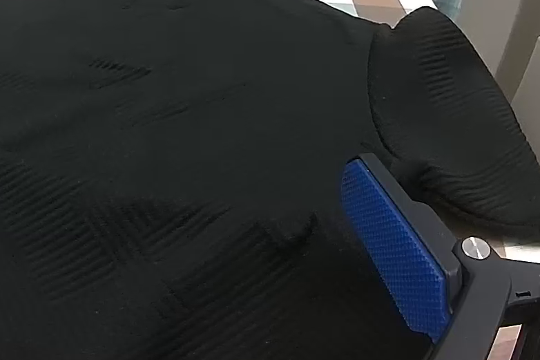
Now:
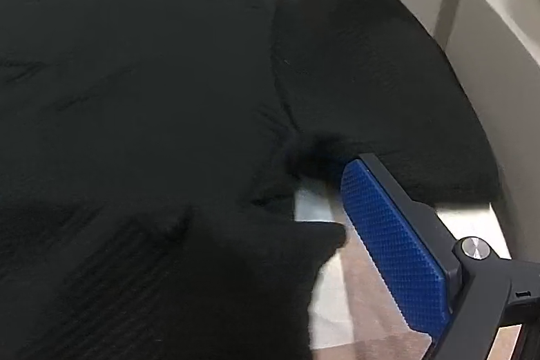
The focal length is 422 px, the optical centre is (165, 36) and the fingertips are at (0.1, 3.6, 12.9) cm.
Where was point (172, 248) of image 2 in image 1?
[291, 254]
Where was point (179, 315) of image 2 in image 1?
[289, 318]
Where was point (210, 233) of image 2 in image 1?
[329, 242]
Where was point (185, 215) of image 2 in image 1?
[308, 224]
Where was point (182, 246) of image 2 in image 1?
[302, 252]
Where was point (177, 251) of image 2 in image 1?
[296, 257]
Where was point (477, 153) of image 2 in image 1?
out of view
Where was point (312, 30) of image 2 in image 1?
[404, 69]
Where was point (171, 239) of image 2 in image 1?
[290, 245]
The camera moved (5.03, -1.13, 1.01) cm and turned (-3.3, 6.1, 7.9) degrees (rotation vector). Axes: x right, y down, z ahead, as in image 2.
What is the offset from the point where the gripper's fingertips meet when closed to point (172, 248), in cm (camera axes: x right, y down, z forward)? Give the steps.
Match in image 1: (291, 254)
Lens distortion: too large to triangulate
Depth by eye: about 19.0 cm
Right of the camera: about 0.4 cm
Down from the camera: about 10.5 cm
From the fingertips = (right, down, depth) - fingertips = (0.4, 10.5, 19.0) - (0.1, 3.6, 12.9) = (0.3, 6.9, 6.1) cm
Between the fingers? no
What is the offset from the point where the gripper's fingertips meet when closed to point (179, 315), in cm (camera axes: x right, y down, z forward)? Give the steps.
Match in image 1: (289, 318)
Lens distortion: too large to triangulate
Depth by eye: about 16.2 cm
Right of the camera: about 0.6 cm
Down from the camera: about 12.7 cm
From the fingertips = (right, down, depth) - fingertips = (0.6, 12.7, 16.2) - (0.1, 3.6, 12.9) = (0.5, 9.1, 3.3) cm
Between the fingers? no
